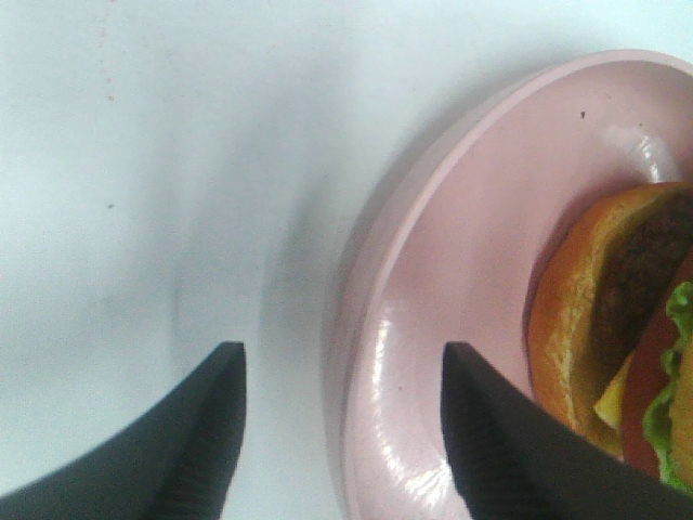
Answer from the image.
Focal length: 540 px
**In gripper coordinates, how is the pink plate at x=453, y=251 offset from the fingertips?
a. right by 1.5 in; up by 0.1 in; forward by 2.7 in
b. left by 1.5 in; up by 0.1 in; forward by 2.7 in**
a

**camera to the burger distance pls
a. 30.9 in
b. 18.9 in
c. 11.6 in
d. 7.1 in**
d

